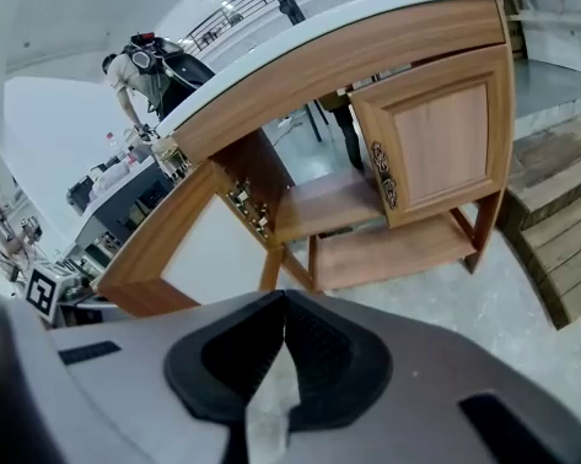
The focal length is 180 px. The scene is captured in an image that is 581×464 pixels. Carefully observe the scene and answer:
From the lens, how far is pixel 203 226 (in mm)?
269

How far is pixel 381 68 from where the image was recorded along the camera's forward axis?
0.546 feet

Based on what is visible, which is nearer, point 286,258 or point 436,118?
point 436,118

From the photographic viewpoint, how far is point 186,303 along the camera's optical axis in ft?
0.714

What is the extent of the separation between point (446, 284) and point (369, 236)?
0.335 m

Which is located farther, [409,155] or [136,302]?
[409,155]

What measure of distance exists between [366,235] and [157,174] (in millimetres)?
998

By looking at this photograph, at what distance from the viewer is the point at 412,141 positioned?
24.0cm

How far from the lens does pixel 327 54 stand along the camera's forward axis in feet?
0.541

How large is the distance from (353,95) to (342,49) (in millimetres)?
61

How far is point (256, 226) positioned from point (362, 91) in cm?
31.2

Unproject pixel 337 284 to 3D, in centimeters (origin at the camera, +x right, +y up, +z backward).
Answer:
(16.2, -18.5, -64.1)

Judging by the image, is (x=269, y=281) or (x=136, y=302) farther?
(x=269, y=281)

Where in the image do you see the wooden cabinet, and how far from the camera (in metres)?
(437,151), 0.243 metres

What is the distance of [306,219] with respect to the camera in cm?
47.7

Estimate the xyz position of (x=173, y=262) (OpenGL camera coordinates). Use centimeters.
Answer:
(-14.7, -4.2, -21.5)

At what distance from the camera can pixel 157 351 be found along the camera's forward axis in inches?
1.77

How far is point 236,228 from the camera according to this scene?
34.1 cm
